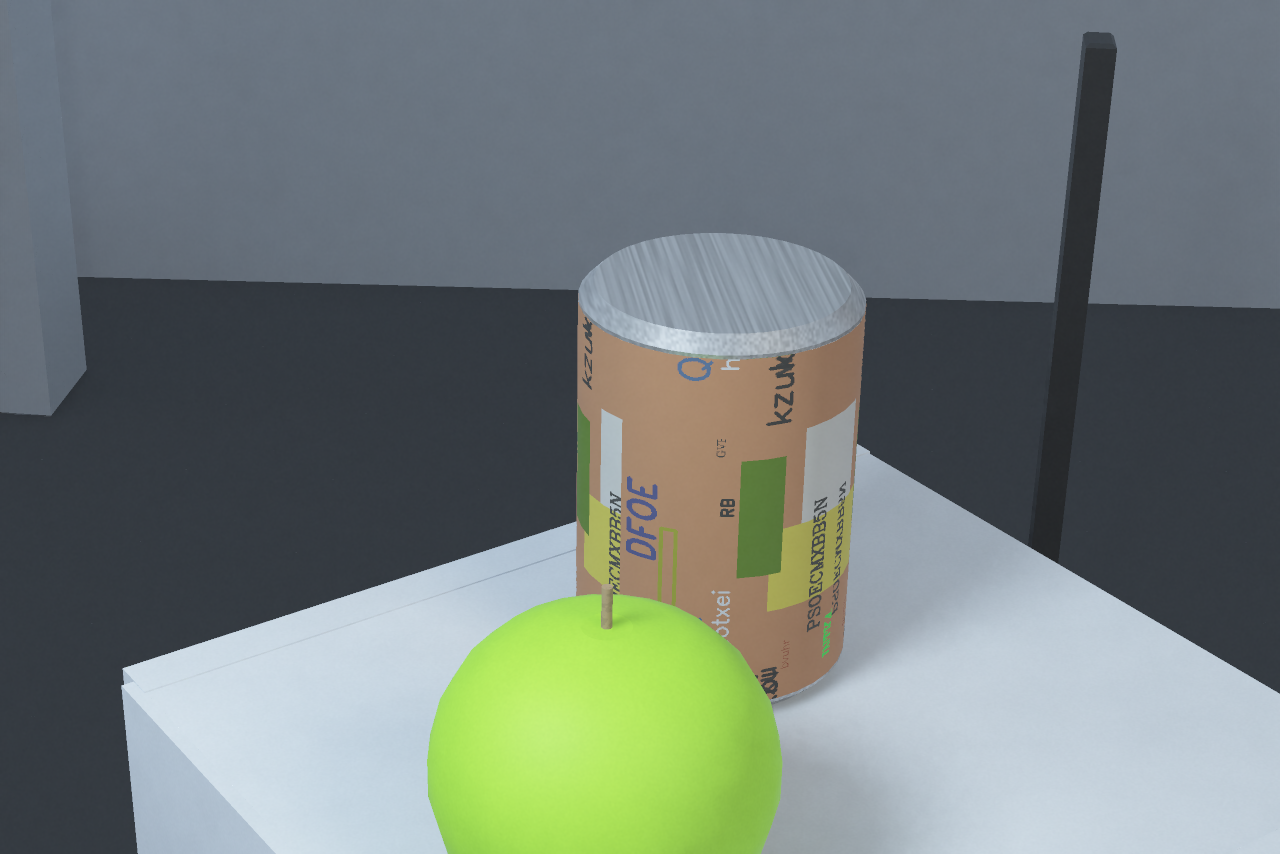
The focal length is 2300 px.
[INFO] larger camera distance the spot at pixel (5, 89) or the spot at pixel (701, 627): The spot at pixel (5, 89)
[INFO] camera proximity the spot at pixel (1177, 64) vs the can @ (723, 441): The can @ (723, 441)
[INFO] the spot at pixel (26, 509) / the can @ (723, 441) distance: 9.2 feet
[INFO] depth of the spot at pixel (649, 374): 1.9 feet
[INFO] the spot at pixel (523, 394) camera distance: 11.7 feet
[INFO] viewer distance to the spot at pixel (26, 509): 10.5 feet
